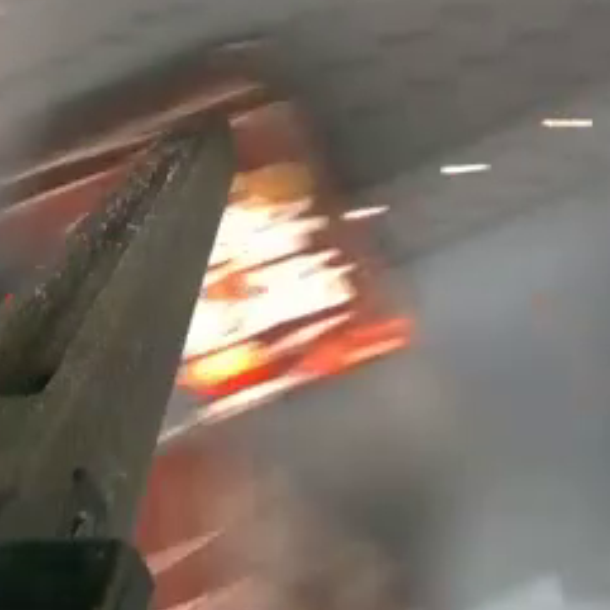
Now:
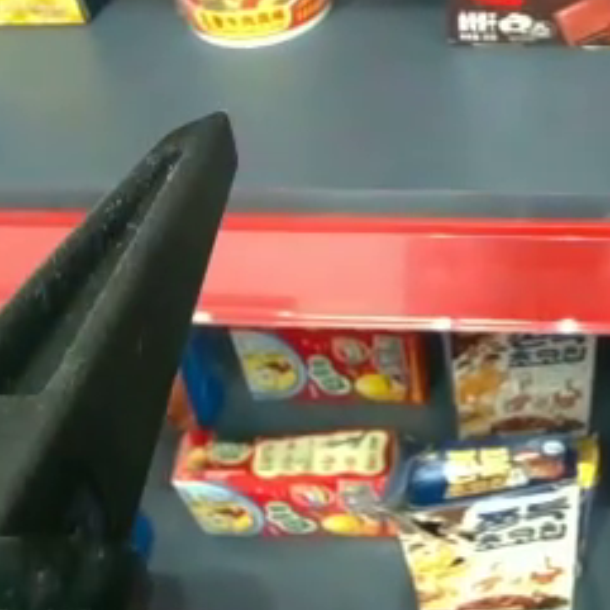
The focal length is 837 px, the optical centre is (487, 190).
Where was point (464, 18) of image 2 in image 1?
out of view
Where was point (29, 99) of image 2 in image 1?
out of view
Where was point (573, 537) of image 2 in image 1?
out of view
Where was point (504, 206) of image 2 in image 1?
out of view
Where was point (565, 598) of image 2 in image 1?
out of view
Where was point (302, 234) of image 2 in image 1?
out of view
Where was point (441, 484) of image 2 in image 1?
out of view
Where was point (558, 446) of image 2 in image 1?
out of view
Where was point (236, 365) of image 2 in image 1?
out of view
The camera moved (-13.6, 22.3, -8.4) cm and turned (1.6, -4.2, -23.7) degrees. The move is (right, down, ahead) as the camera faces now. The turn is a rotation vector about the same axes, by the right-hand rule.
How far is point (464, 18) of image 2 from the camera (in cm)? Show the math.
Match in image 1: out of view, so can't triangulate
Depth ~ 34.9 cm
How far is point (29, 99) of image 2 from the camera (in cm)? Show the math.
Match in image 1: out of view, so can't triangulate
Depth ~ 34.3 cm
